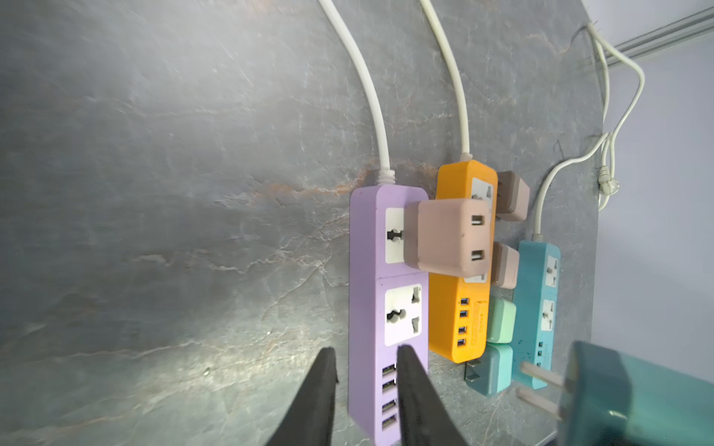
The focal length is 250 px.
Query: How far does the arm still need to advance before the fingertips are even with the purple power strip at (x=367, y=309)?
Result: 2.4 inches
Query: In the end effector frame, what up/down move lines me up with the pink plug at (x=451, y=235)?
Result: 0.8 inches up
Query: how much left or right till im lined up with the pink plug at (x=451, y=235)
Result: 2.0 inches to the right
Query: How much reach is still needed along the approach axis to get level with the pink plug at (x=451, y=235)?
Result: 2.2 inches
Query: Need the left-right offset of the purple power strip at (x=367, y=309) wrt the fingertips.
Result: 0.2 inches to the right
